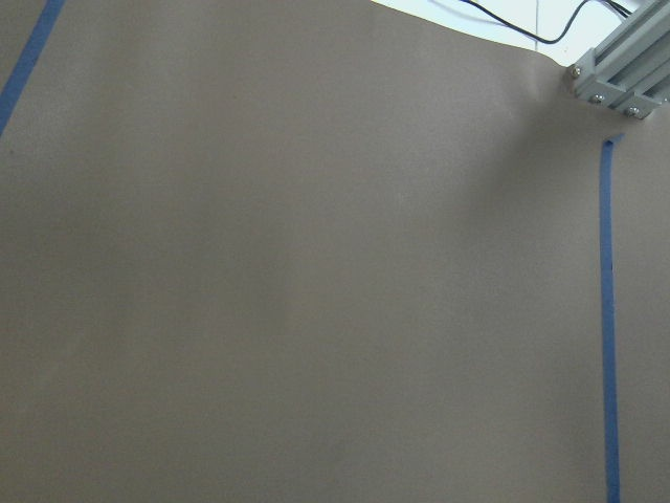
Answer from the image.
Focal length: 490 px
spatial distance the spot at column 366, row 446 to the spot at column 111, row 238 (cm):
18.1
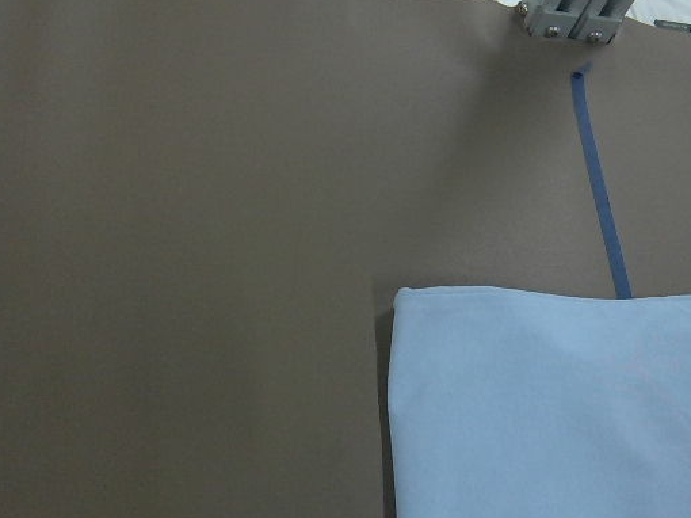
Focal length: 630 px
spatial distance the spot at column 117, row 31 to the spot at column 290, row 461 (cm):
27.9
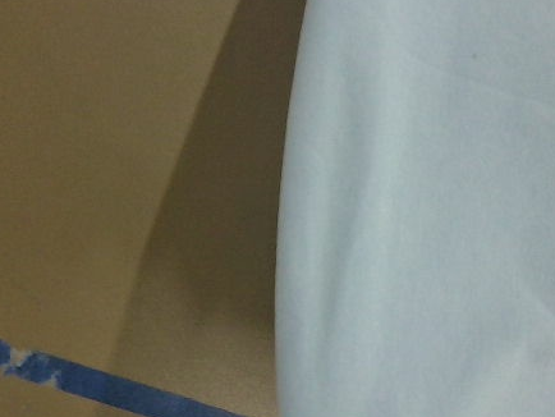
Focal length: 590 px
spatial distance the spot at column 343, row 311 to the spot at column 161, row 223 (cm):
6.6
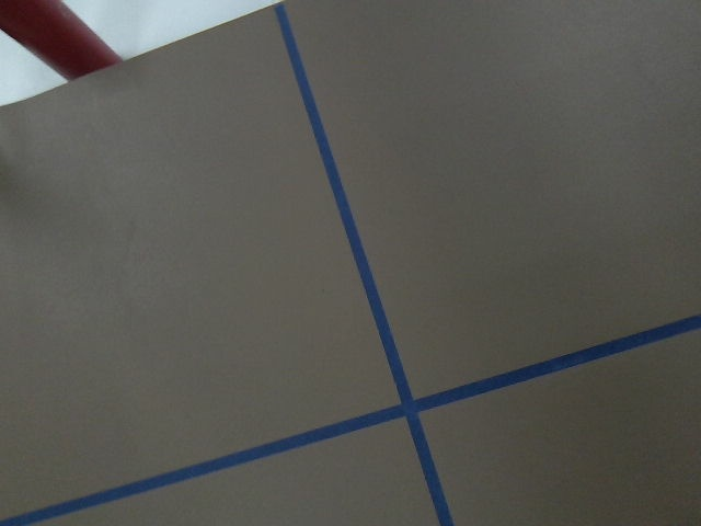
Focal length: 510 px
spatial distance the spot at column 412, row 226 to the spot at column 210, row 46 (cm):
26.6
